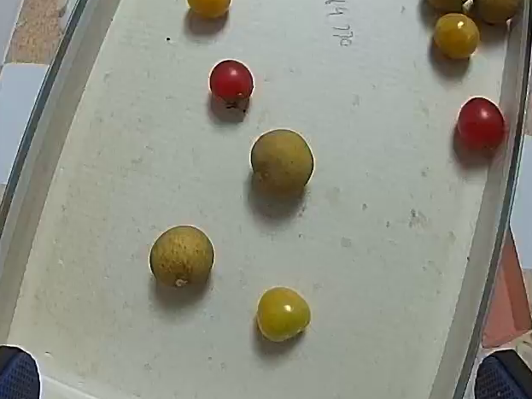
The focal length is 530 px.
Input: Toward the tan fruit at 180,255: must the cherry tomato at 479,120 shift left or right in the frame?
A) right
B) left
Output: B) left
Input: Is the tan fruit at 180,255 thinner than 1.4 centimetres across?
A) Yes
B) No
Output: B) No
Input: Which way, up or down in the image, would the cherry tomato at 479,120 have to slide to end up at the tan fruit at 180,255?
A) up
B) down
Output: B) down
